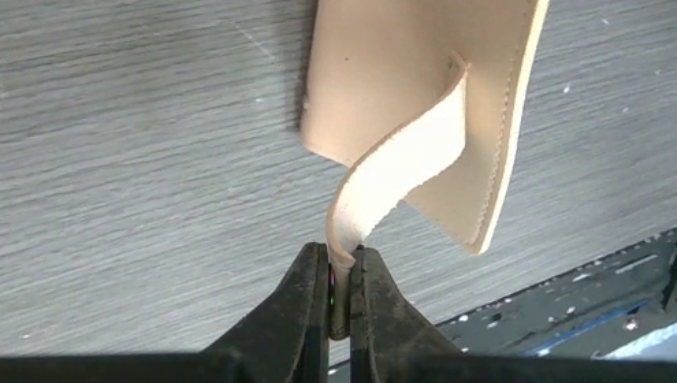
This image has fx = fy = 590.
How much distance separates the camera from pixel (272, 38)? Give it in cm. Reply in plain English.
The distance from the camera to pixel (272, 38) comes out to 19.3 cm.
Could you estimate how far pixel (21, 110) is from the camera? Give it in cm. Reply in plain English.
The depth of pixel (21, 110) is 17.1 cm.
For this image, determine the depth of pixel (140, 335). Give it in cm. Reply in plain English.
Pixel (140, 335) lies at roughly 23.6 cm from the camera.
What distance is pixel (614, 237) from the camera at? Give it in cm. Reply in plain English.
The range from the camera to pixel (614, 237) is 35.9 cm.
Depth reading at pixel (290, 227)? Give it in cm. Reply in plain English.
The camera sees pixel (290, 227) at a depth of 24.0 cm.
